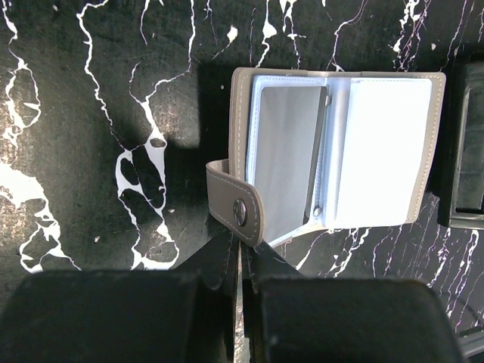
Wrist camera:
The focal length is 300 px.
Planning a pinch grasp on the grey card holder located at [331, 149]: how wide is it? Tell me briefly.
Answer:
About 3.9 inches.
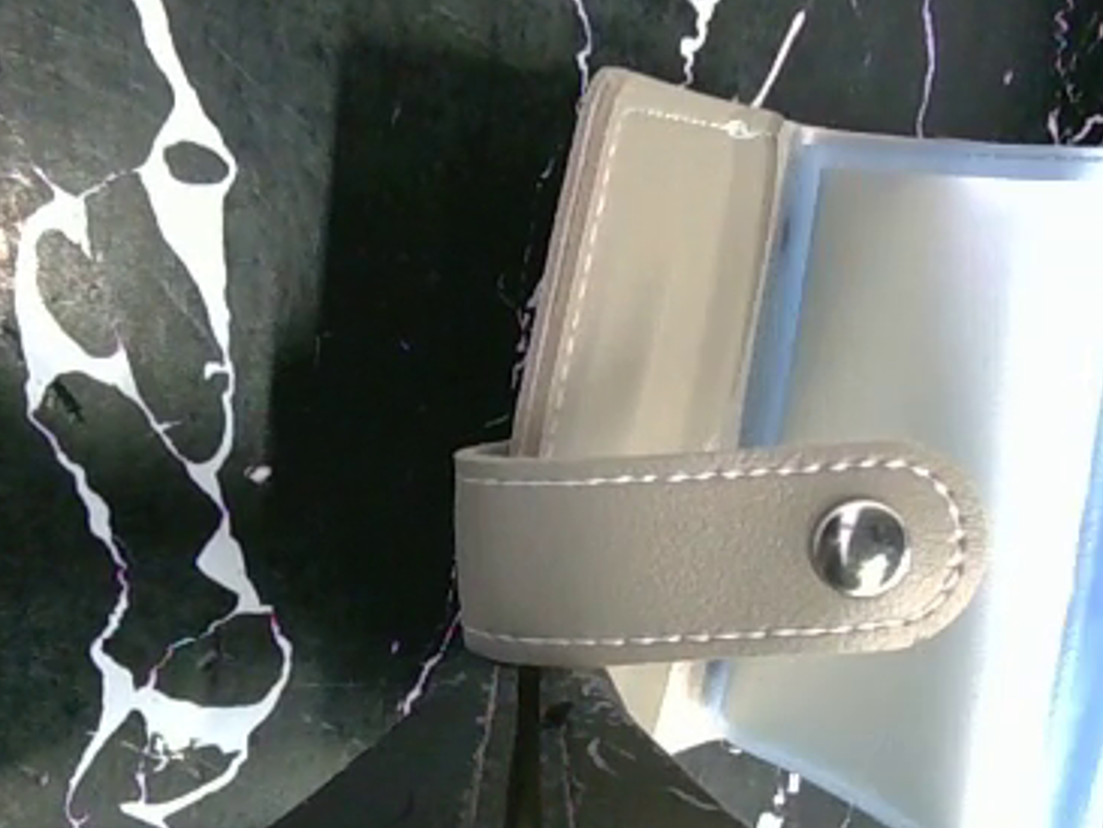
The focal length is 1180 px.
Planning a pinch grasp on the short strap: how wide is it? Tell me briefly.
Answer:
About 0.8 inches.
